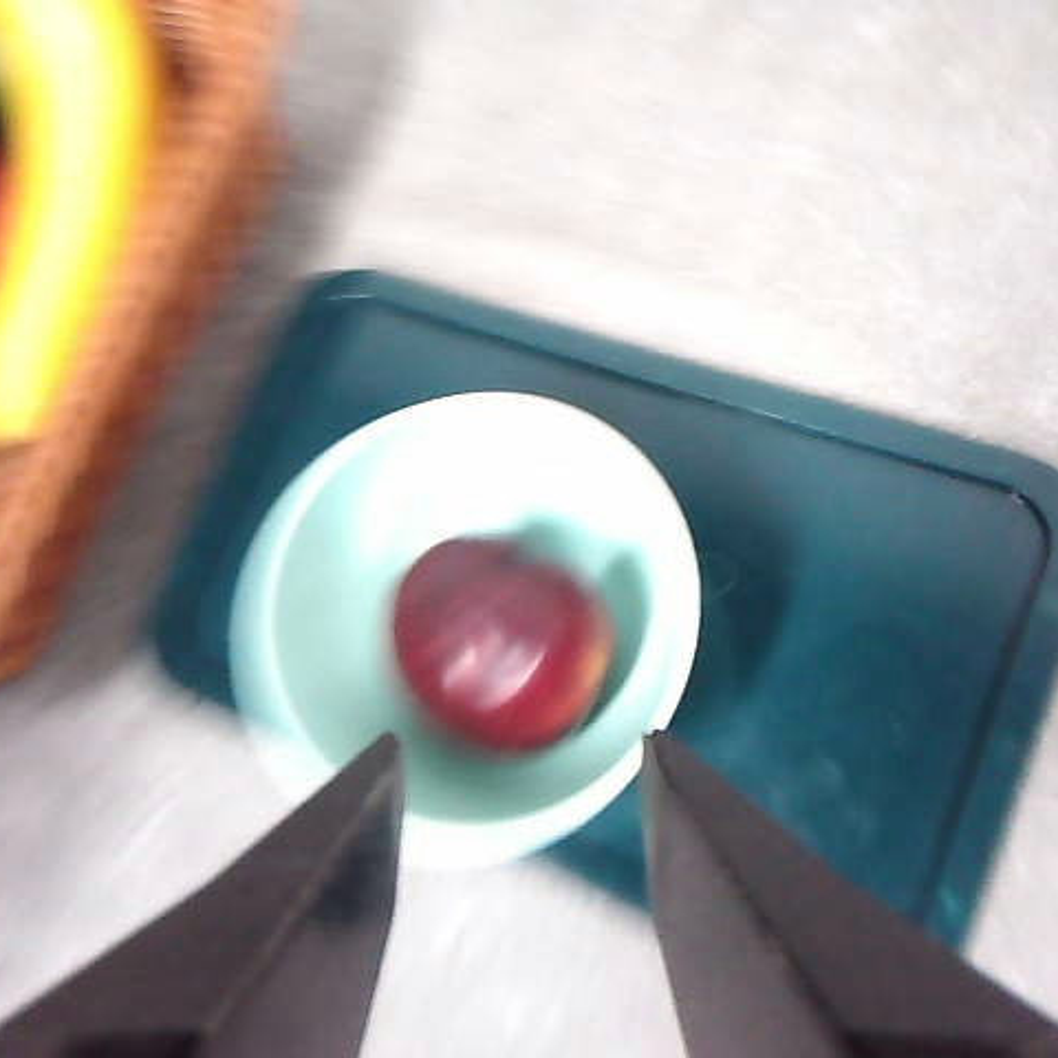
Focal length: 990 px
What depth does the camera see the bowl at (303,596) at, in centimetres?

Approximately 28.3 centimetres

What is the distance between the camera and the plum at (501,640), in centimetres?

Approximately 25.1 centimetres

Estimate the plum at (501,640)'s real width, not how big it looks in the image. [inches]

Approximately 2.3 inches

